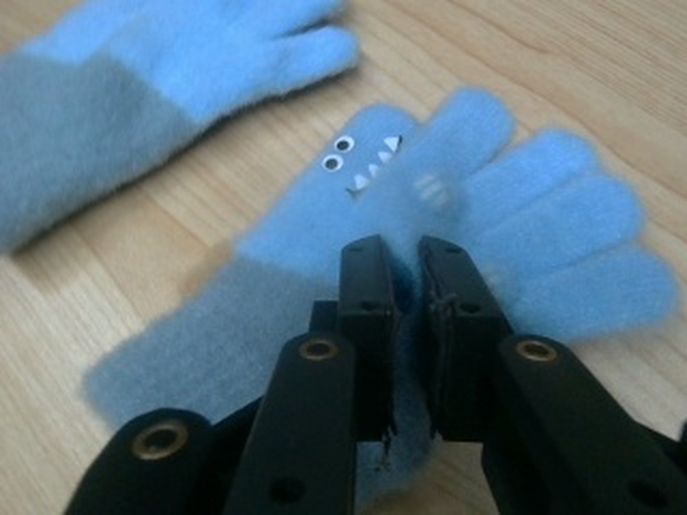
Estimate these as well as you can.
Q1. Give the depth of the blue glove at [415, 202] relative to the camera. [meters] Reply in plain English.
A1. Seen from the camera, the blue glove at [415, 202] lies at a depth of 0.103 metres.

Q2. Give the depth of the surface at [18, 71] relative to the camera. [meters] Reply in plain English.
A2. Seen from the camera, the surface at [18, 71] lies at a depth of 0.131 metres.

Q3. Give the depth of the surface at [194, 168] relative to the camera. [meters] Reply in plain English.
A3. Seen from the camera, the surface at [194, 168] lies at a depth of 0.134 metres.

Q4. Give the depth of the surface at [151, 277] relative to the camera. [meters] Reply in plain English.
A4. Seen from the camera, the surface at [151, 277] lies at a depth of 0.121 metres.

Q5. Give the depth of the surface at [325, 400] relative to the camera. [meters] Reply in plain English.
A5. Seen from the camera, the surface at [325, 400] lies at a depth of 0.060 metres.

Q6. Give the depth of the surface at [323, 395] relative to the camera. [meters] Reply in plain English.
A6. Seen from the camera, the surface at [323, 395] lies at a depth of 0.061 metres.

Q7. Can you tell how far the surface at [344, 179] is from the camera, in meters? Reply in plain English.
A7. In this image, the depth of the surface at [344, 179] is roughly 0.111 metres.

Q8. Is the surface at [346, 241] nearer than 0.06 metres to the camera or not? Return a boolean.
A8. false

